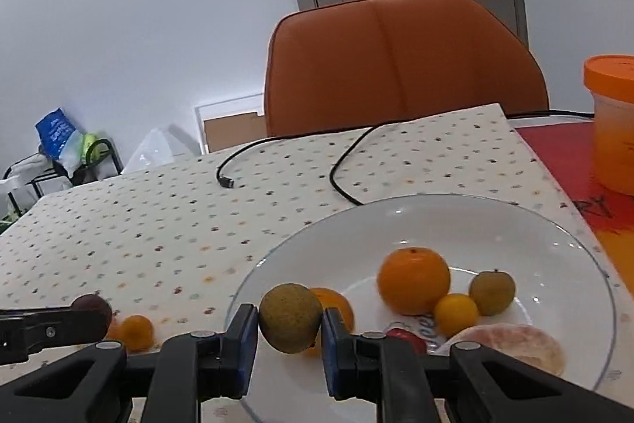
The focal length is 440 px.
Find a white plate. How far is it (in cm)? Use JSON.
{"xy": [564, 293], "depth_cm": 20.5}
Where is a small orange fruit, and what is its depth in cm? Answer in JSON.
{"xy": [414, 277], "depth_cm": 23.4}
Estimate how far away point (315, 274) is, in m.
0.281
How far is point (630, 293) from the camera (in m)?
0.216
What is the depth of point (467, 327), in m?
0.210
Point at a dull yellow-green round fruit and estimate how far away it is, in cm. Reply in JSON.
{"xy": [291, 311], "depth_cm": 13.4}
